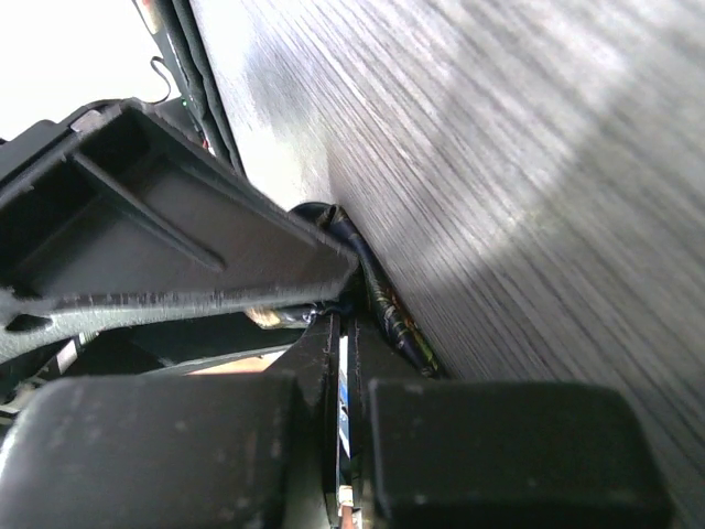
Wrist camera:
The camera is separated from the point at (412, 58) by 2.5 in.
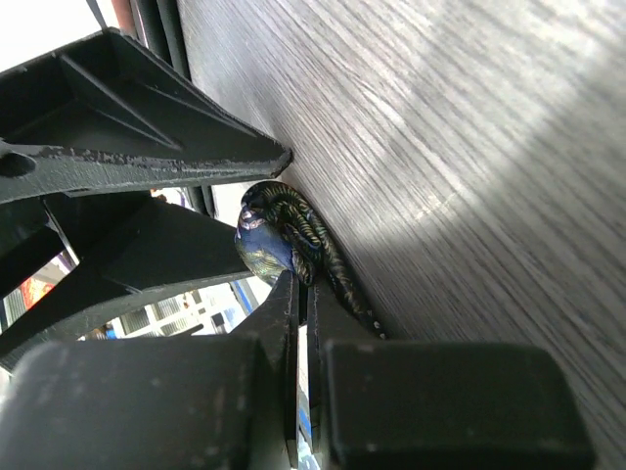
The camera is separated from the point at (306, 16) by 3.8 in.
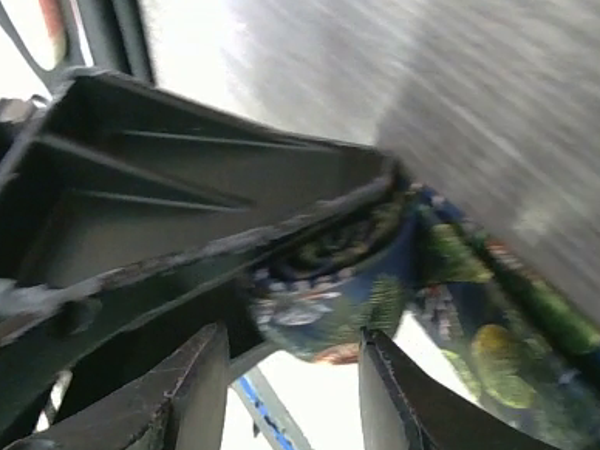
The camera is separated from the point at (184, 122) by 6.0 in.
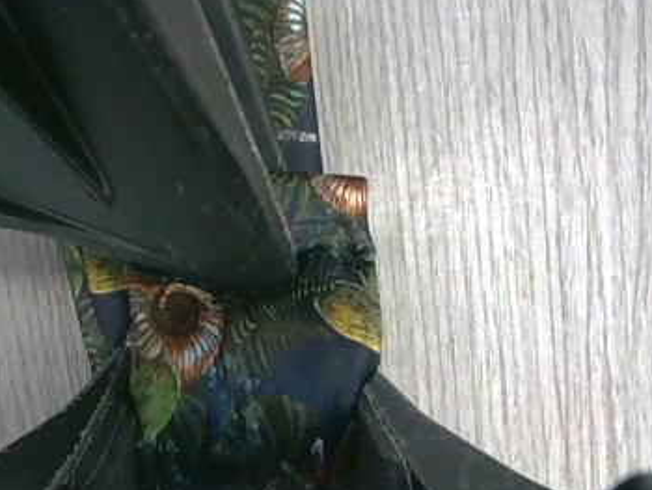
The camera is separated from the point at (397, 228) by 6.1 in.
